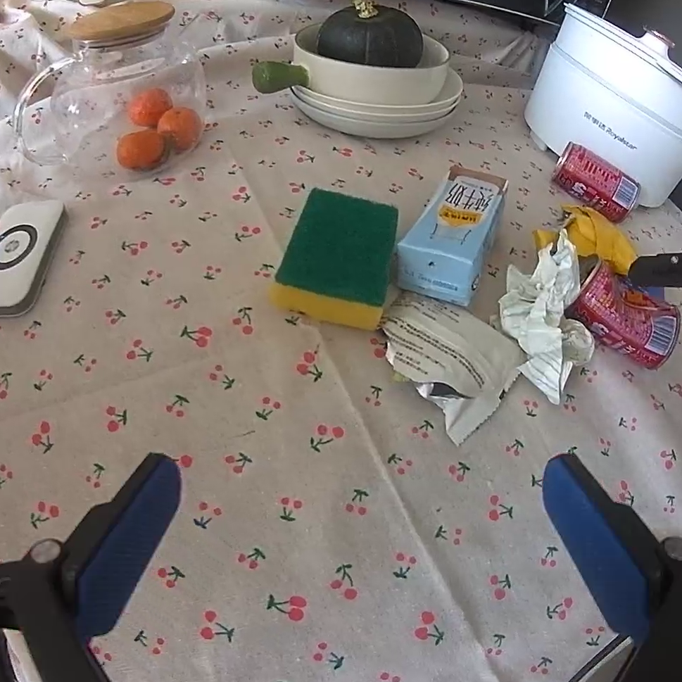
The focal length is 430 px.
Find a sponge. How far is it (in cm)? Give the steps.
Position in the image: (337, 257)
Endpoints: (287, 247), (391, 272)
Size in pixels = √((391 - 287)² + (272 - 247)²) = 107 px
Physical size ≈ 5.8 cm
Depth = focal length × physical size / size in pixels = 430 × 5.8 / 107 = 23.3 cm
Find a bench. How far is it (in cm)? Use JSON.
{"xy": [309, 633], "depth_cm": 15.8}
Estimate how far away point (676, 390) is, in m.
0.264
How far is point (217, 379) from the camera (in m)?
0.218
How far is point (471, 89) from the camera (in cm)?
47.4
